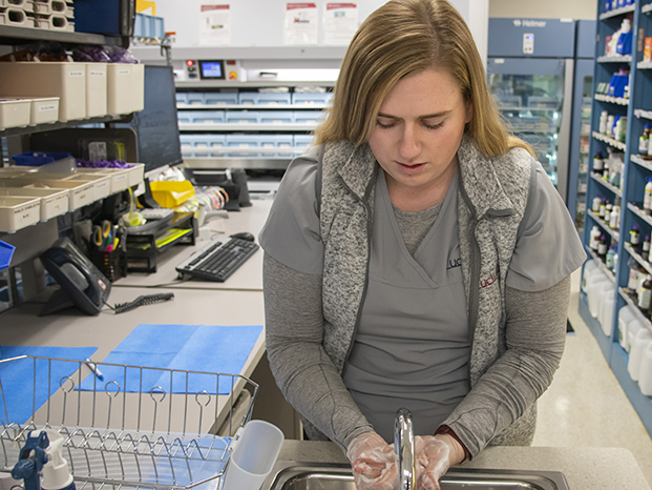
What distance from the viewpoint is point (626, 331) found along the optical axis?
3685mm

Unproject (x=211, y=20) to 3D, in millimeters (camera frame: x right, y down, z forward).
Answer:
(-931, -1852, 5714)

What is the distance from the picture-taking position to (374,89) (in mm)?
1197

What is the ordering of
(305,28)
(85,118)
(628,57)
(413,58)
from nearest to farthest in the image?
(413,58), (85,118), (628,57), (305,28)

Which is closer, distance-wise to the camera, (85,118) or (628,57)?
(85,118)

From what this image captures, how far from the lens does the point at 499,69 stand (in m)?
6.15

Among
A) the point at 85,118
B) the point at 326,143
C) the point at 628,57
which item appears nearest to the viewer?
the point at 326,143

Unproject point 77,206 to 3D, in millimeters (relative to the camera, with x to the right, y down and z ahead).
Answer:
(-800, -124, 2289)

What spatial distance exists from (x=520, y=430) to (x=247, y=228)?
2.46 m

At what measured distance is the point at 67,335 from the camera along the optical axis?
87.2 inches

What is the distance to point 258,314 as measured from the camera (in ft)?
7.72

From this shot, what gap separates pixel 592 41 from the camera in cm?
604

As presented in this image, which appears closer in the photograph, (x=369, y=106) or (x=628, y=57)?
(x=369, y=106)

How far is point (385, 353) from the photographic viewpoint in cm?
140

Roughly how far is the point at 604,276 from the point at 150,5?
336 centimetres

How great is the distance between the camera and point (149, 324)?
2277mm

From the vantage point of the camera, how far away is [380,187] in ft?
4.42

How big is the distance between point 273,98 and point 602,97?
257 centimetres

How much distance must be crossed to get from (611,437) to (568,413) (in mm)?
296

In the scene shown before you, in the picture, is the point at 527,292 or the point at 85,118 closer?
the point at 527,292

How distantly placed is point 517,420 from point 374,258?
1.43 feet

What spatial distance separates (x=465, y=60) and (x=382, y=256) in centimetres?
41

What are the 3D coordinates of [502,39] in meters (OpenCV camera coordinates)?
(1.62, -1.88, 6.05)
